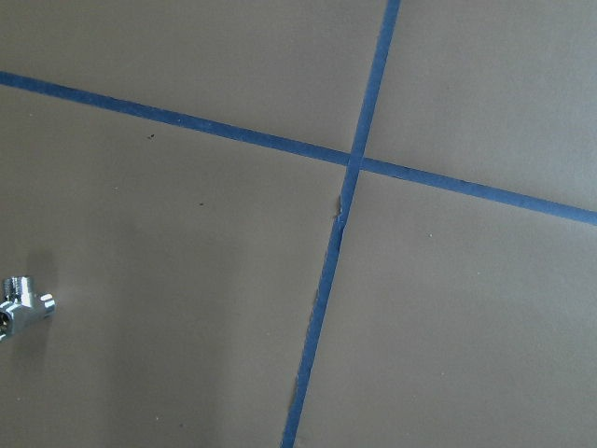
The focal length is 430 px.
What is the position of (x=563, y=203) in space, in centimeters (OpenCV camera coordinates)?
(21.1, -1.6, 34.4)

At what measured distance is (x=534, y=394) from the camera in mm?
349

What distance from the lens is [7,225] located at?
1.094 ft

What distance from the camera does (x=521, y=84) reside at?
0.340 m

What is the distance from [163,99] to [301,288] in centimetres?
18.2

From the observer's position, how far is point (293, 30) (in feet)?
1.095

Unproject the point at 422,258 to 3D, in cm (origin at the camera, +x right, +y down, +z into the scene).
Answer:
(9.7, 2.8, 34.3)

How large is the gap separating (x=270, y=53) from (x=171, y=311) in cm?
21.5

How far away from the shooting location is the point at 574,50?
0.340 meters

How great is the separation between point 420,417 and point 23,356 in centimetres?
31.8

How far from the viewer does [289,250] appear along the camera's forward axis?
0.340 metres

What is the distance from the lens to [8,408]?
0.338 m

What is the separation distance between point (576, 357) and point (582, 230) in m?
0.104

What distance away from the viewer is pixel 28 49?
0.329 metres

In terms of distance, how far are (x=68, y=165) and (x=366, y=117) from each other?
0.234m

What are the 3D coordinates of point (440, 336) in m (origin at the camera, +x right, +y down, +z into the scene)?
(0.113, 0.091, 0.346)

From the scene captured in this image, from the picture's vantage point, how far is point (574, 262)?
0.346 metres

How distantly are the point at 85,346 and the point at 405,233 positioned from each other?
0.876 ft
